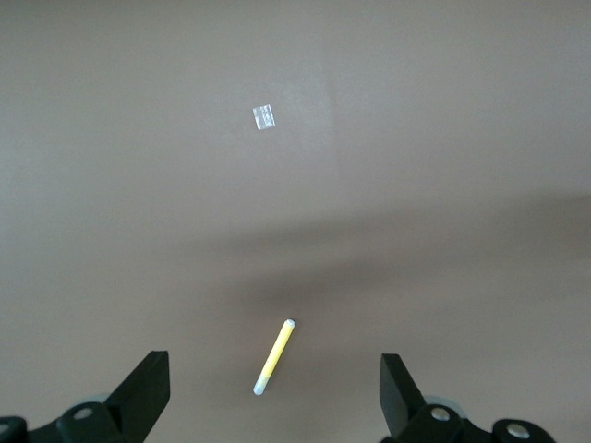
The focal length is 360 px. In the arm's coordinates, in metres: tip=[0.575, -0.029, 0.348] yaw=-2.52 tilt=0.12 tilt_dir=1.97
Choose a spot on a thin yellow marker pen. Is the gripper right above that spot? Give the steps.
Thin yellow marker pen: pixel (288, 327)
Going straight down, the gripper lands at: (297, 218)
Error right in the picture ≈ -0.017 m
Error up in the picture ≈ -0.161 m
Picture right, in the arm's axes = (cos(yaw), sin(yaw)) = (cos(-2.52), sin(-2.52)) = (-0.813, -0.582)
Picture up, in the arm's axes = (-sin(yaw), cos(yaw)) = (0.582, -0.813)
Move = error right · picture right + error up · picture up = -0.017 · (-0.813, -0.582) + (-0.161) · (0.582, -0.813) = (-0.080, 0.141) m
Target = tip + move = (0.575, -0.029) + (-0.080, 0.141) = (0.495, 0.112) m
Length of the move = √((-0.080)² + 0.141²) = 0.162 m
Lined up (within 0.02 m)? 0.162 ≥ 0.02, so no
